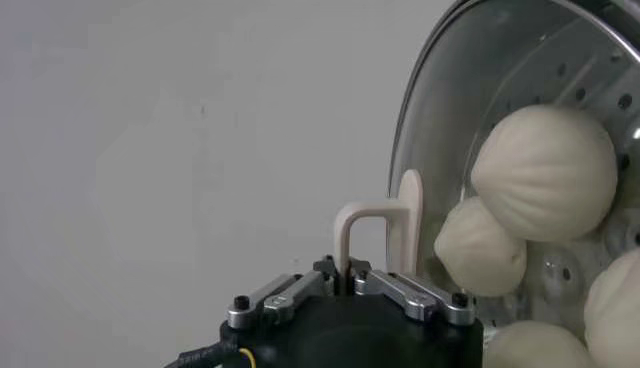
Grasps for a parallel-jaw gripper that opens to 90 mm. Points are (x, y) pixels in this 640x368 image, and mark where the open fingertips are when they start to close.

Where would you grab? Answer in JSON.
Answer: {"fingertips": [[534, 252], [560, 89]]}

